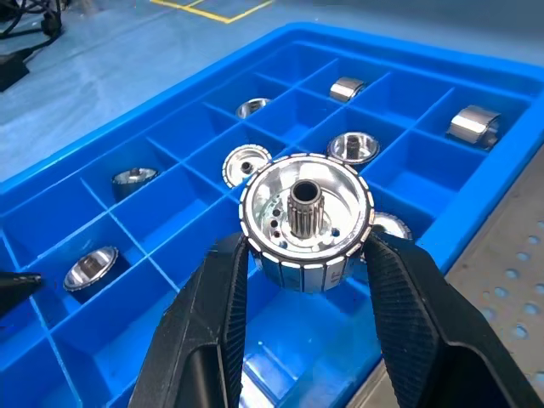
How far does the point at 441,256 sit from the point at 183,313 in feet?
0.381

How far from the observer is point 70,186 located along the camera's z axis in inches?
9.12

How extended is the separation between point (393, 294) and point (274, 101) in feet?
0.716

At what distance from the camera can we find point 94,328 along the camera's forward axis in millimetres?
178

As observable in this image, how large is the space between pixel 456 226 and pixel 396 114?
15.2 cm

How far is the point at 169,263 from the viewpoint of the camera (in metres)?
0.196

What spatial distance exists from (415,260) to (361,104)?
8.19 inches

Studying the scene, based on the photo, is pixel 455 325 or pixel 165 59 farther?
pixel 165 59

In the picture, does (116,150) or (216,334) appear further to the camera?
(116,150)

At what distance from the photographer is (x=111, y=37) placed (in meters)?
0.611

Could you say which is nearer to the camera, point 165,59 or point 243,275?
point 243,275

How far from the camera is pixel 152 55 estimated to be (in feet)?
1.701

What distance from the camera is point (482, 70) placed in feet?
0.736

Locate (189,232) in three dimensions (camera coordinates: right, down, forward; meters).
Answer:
(-0.045, 0.017, 0.198)

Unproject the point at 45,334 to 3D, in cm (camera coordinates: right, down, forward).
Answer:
(-10.6, 6.3, 16.0)

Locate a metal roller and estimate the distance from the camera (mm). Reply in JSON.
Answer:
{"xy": [306, 216], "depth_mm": 97}

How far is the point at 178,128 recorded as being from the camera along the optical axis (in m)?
0.274

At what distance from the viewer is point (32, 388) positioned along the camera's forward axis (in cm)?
16.5
